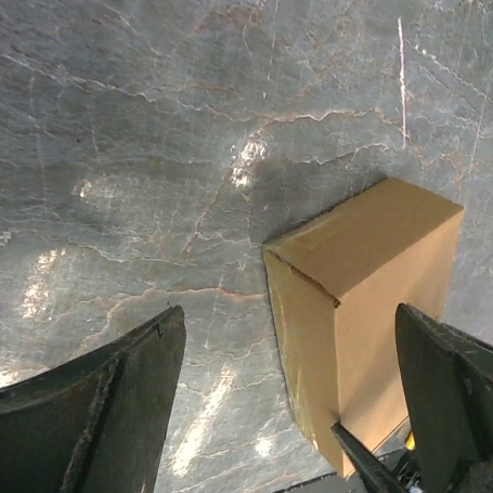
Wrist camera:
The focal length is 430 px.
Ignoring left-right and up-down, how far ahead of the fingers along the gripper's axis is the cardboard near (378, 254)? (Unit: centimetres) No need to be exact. 5 centimetres
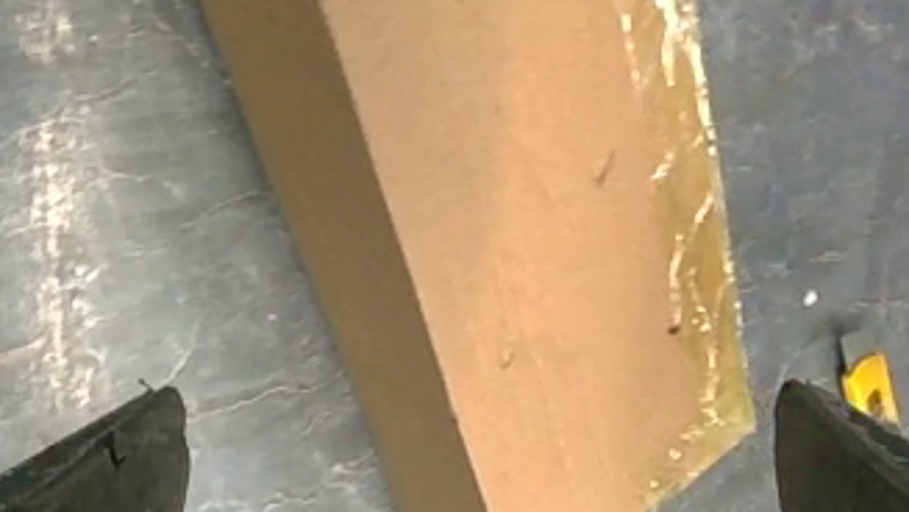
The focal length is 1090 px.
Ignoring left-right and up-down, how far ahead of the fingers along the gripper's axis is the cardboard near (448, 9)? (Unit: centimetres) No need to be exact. 9 centimetres
